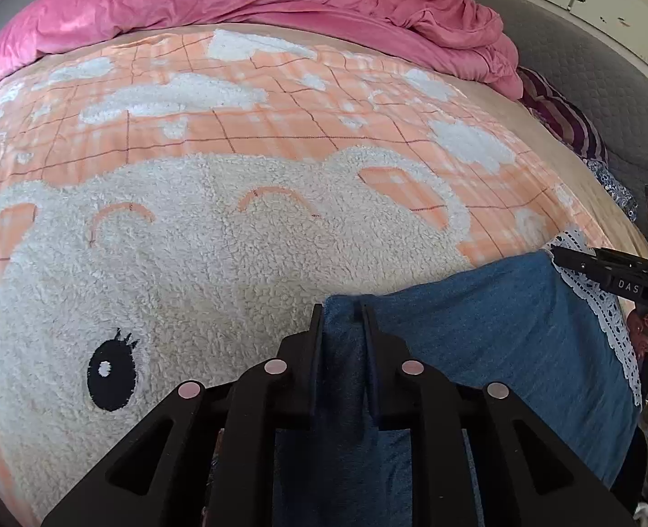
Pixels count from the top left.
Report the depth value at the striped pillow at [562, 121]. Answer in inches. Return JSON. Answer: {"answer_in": 25.0}
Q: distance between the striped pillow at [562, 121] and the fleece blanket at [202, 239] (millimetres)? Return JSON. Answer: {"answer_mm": 1158}
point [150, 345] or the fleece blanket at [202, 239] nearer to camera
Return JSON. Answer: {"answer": "point [150, 345]"}
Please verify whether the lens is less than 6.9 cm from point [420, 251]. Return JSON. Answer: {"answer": false}
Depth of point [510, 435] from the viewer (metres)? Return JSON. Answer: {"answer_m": 0.045}
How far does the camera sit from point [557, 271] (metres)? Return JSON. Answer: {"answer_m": 0.179}
